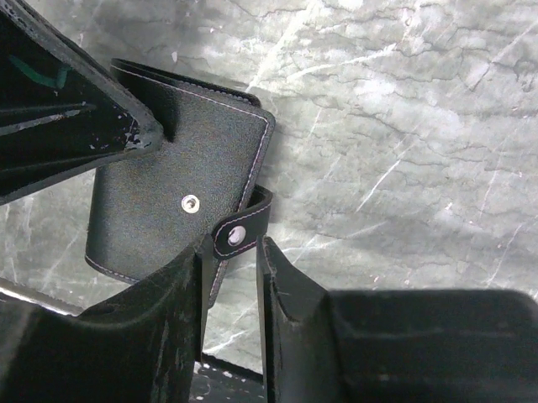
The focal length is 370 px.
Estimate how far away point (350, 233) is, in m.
0.18
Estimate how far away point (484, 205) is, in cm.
16.9
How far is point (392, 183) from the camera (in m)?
0.17
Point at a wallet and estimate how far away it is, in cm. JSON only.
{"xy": [180, 193], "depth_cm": 17.2}
